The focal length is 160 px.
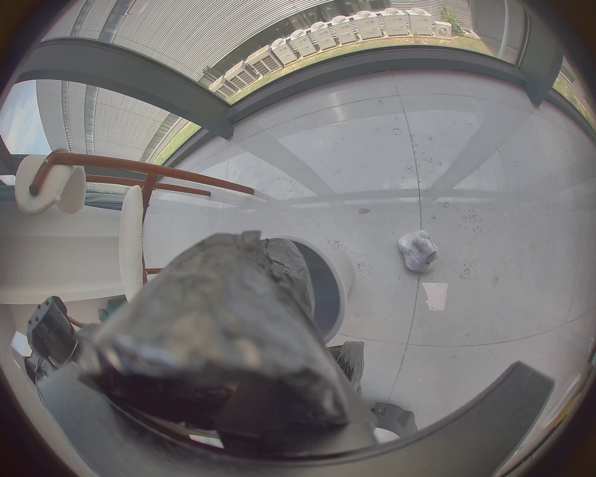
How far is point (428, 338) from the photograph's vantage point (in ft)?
1.12

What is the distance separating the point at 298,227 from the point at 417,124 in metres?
0.52

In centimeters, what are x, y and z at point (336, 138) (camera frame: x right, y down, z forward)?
(13.3, -33.8, 47.7)

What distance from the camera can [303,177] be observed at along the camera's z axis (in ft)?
1.77

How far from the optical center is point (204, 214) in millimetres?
842

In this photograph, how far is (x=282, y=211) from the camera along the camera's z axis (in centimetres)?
58.1

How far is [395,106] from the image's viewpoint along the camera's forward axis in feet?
1.23

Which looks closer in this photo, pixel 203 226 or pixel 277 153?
pixel 277 153

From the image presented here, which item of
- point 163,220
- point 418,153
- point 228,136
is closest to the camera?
point 418,153

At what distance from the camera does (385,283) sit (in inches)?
16.29

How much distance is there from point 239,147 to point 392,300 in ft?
2.94

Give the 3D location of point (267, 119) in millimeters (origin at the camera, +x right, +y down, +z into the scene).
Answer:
(-135, -547, 623)

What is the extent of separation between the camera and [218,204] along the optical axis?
773mm

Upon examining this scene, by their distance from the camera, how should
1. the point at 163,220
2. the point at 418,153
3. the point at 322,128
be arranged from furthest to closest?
the point at 163,220, the point at 322,128, the point at 418,153

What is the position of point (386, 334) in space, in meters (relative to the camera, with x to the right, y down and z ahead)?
(0.269, 0.288, 0.403)

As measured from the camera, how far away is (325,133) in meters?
0.50

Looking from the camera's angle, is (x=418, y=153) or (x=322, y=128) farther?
(x=322, y=128)

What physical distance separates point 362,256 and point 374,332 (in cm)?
24.1

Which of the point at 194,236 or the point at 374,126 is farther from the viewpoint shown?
the point at 194,236

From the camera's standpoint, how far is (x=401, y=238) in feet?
1.24

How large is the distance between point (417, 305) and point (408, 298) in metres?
0.04

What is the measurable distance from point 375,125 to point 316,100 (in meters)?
0.27

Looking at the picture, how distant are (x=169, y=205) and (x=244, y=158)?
3.254ft
